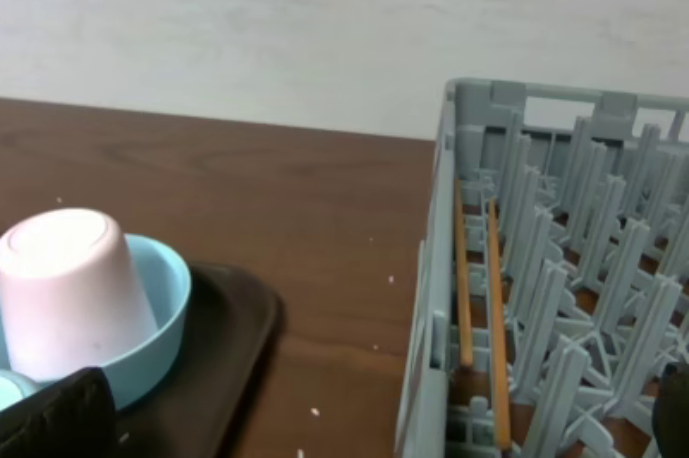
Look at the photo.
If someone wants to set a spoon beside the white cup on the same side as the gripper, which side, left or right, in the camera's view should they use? Right
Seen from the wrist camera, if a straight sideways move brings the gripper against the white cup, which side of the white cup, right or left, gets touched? Right
